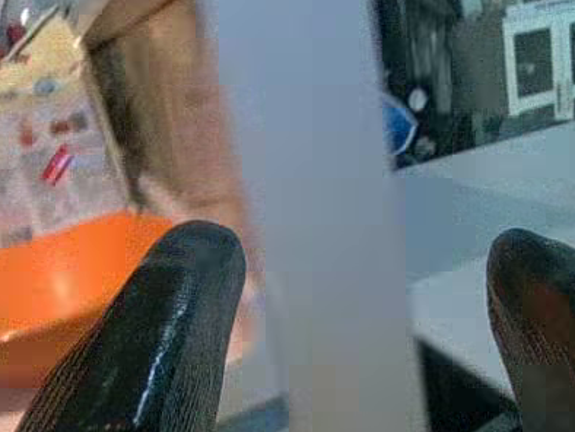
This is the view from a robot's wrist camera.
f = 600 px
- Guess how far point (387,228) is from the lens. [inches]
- 14.4 in
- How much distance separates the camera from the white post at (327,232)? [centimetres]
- 35.0 cm
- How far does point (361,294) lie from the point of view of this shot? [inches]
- 14.5 in
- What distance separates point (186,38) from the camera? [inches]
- 13.0 in
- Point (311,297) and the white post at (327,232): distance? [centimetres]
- 4.0 cm
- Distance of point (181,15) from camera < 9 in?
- nope
